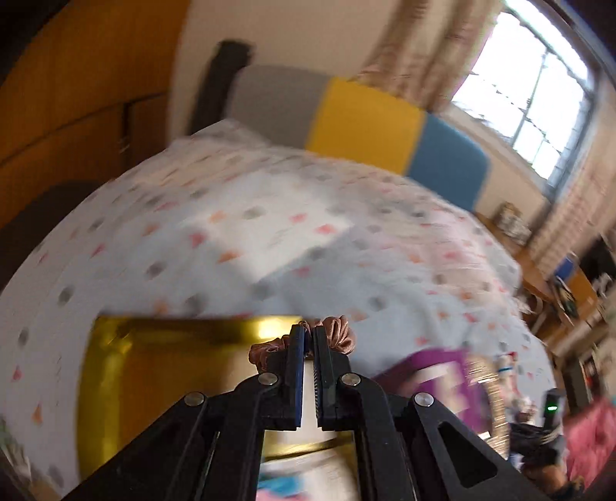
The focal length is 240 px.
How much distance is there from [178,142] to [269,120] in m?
0.353

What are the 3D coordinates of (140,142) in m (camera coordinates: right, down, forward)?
(-0.846, -0.648, 0.864)

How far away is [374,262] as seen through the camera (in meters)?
0.486

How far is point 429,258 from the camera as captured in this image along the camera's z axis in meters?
0.557

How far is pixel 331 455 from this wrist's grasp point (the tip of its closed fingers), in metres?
0.179

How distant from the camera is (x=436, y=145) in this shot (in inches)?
28.79

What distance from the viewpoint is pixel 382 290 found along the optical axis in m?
0.425

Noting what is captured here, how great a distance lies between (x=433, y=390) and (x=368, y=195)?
2.188ft

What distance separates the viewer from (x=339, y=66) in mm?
773

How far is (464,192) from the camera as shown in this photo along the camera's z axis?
0.796 meters

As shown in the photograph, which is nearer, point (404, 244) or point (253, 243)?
point (253, 243)

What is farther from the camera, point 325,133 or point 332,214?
point 325,133

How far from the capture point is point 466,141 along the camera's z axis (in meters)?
0.712

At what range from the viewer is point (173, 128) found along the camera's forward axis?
1061 mm

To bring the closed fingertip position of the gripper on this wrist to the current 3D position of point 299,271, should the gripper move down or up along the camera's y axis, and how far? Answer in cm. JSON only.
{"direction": "up", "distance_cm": 3.0}

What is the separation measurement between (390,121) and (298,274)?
28.55 inches

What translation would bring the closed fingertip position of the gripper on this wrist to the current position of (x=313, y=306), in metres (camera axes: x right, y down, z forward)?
(0.012, 0.021, 0.227)

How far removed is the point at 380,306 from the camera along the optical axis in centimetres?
39.6

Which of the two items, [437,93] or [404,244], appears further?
[437,93]

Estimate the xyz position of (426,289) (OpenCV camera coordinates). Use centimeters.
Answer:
(26.7, 4.4, 47.4)

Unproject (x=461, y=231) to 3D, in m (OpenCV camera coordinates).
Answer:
(0.491, -0.118, 0.622)

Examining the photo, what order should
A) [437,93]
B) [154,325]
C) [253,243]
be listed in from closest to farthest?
[154,325] → [253,243] → [437,93]

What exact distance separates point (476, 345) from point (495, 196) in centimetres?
115.4

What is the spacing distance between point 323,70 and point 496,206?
1218 millimetres

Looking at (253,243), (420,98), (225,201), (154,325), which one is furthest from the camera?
(420,98)

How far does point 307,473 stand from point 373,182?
2.645ft

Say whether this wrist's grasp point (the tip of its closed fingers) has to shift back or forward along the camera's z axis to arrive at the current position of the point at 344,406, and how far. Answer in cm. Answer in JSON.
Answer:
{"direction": "back", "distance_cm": 6.2}
